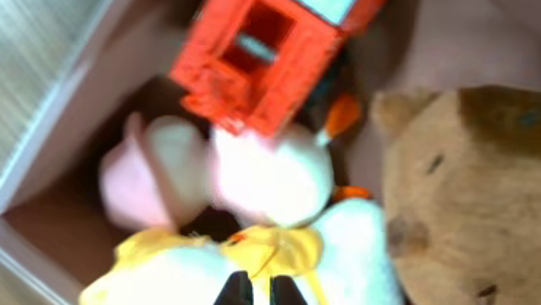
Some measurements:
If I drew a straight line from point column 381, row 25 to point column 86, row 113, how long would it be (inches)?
Close to 5.3 in.
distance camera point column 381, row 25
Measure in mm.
Depth: 217 mm.
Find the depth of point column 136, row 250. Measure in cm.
The depth is 17.9 cm.
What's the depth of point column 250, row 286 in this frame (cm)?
Close to 8.7 cm.
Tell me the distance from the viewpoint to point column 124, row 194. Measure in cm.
Depth: 19.5 cm.
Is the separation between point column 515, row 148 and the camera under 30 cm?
Yes
